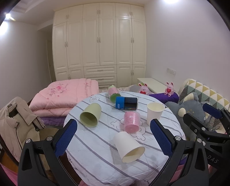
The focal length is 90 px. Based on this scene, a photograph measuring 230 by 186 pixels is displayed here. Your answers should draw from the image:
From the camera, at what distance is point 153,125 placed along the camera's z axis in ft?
0.32

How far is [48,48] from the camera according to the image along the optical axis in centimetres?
253.7

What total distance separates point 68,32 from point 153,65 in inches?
84.76

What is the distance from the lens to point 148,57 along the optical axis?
193.9cm

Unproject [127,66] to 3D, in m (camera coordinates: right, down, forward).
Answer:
(0.349, -0.676, 2.083)

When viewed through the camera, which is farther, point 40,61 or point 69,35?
point 40,61

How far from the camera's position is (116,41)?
1789mm

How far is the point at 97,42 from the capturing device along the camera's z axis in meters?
1.75

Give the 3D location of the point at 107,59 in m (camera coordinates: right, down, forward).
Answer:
(-0.130, -0.819, 1.949)

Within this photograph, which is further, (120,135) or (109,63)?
(109,63)

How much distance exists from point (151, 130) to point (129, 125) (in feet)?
0.64

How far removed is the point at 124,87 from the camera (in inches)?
78.36

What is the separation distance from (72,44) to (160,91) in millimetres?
2051

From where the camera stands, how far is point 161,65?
4.953 feet

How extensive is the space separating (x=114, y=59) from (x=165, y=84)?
126.2 cm

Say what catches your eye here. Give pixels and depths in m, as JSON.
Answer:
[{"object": "striped table", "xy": [89, 164], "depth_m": 0.188}]

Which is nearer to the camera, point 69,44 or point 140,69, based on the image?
point 69,44

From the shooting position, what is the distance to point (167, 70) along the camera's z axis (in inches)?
52.65
